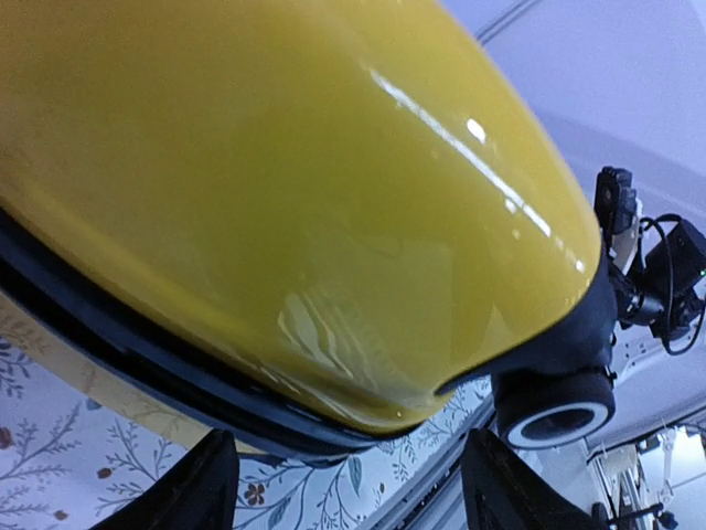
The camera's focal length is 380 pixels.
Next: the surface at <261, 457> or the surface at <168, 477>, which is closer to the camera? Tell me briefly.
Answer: Should be the surface at <168, 477>.
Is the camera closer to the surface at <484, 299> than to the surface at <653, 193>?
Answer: yes
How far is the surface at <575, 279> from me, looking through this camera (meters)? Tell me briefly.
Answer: Estimated at 0.078 metres.
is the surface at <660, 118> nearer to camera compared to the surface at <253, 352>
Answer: no
